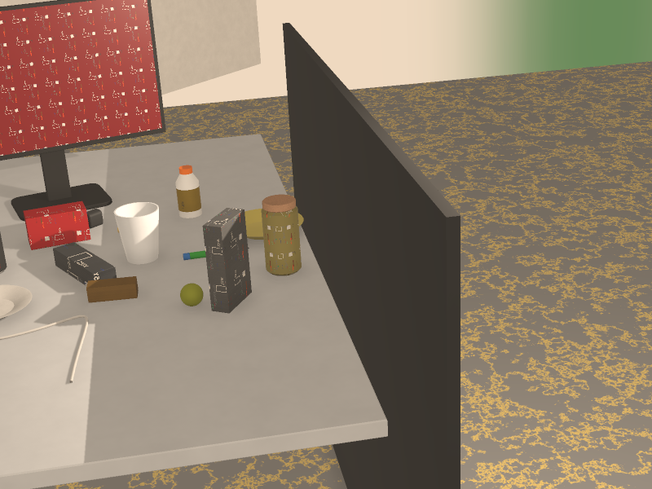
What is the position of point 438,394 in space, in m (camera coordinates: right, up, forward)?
(0.169, -0.227, 1.493)

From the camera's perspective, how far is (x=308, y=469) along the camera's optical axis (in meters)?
2.675

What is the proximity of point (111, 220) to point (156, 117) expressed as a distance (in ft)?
1.021

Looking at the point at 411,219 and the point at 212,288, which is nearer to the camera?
the point at 411,219

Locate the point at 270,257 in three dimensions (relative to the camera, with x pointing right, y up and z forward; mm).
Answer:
(-109, -25, 1928)

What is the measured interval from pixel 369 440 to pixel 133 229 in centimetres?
68.5

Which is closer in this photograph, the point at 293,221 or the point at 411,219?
the point at 411,219

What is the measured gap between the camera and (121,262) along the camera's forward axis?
2.049 meters

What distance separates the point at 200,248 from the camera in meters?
2.092

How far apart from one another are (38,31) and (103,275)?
677 mm

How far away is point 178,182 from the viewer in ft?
7.361

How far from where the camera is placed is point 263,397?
1.523 m

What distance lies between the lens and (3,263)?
2026mm

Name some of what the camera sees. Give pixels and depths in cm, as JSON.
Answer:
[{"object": "box", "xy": [227, 259], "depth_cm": 177.1}]

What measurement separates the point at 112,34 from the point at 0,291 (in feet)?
2.382

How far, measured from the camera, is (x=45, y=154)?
7.731 ft

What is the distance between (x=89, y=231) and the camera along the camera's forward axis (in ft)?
7.108

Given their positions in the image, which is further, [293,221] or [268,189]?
[268,189]
